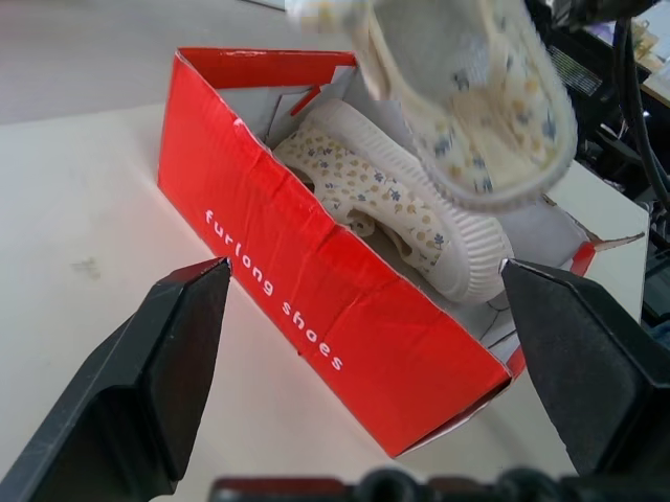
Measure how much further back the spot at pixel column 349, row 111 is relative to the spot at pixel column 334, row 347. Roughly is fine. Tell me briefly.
About 84 millimetres.

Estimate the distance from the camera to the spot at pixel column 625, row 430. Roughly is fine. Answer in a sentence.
The camera is 62 millimetres from the spot at pixel column 625, row 430.

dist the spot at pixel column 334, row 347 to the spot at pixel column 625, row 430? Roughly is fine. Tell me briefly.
About 121 millimetres apart.

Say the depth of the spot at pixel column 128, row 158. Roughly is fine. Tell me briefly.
Roughly 225 millimetres.

